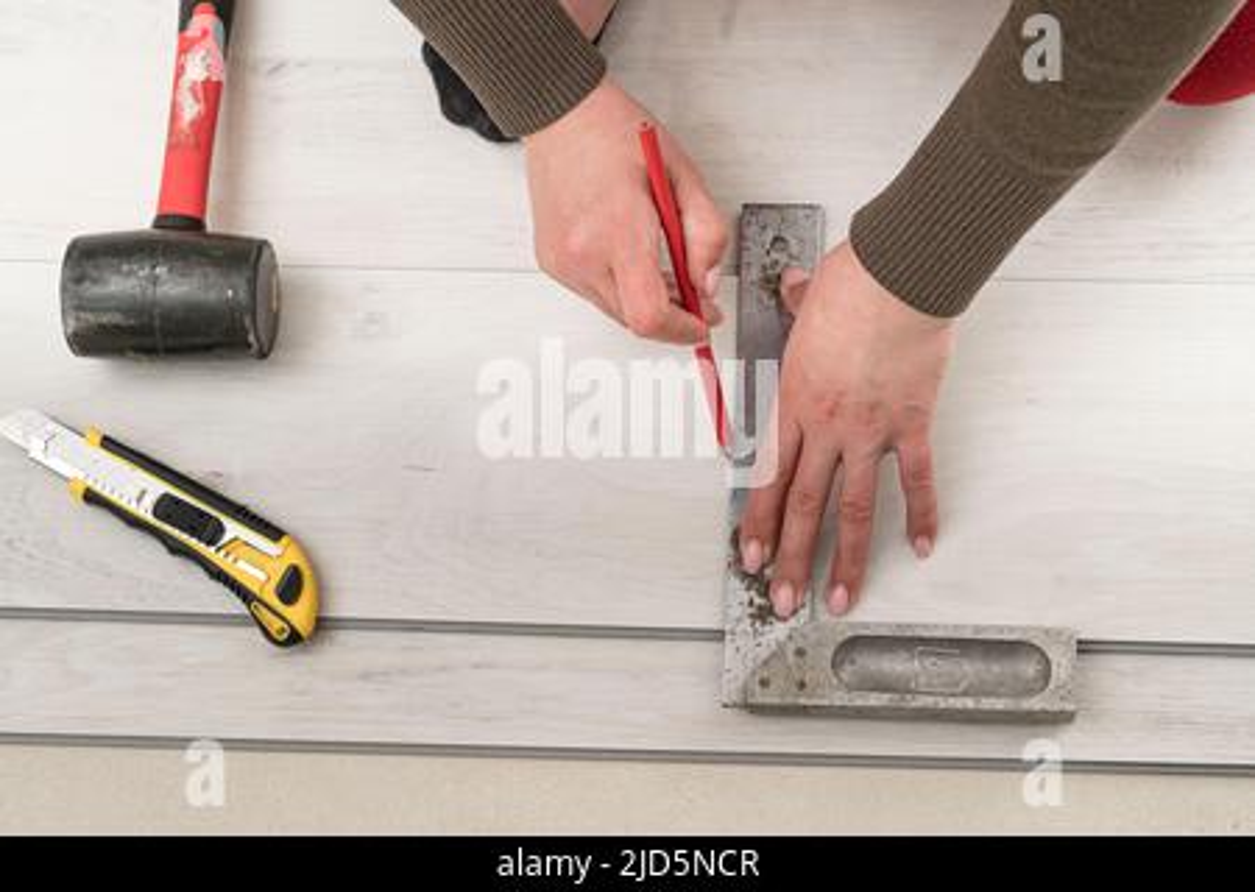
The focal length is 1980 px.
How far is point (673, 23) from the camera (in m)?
1.090
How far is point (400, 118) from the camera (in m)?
1.087
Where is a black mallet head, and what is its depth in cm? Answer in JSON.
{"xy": [168, 294], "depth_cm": 100.2}
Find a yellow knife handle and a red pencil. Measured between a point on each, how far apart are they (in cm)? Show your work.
Yellow knife handle: at (216, 544), depth ≈ 101.0 cm
Red pencil: at (684, 274), depth ≈ 96.2 cm
Offset in the image plane ≈ 27.2 cm
Depth offset = 101.0 - 96.2 = 4.8 cm
Straight-line distance = √(offset in the image plane² + depth offset²) = √(27.2² + 4.8²) = 27.6 cm
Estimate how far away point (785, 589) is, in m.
1.010
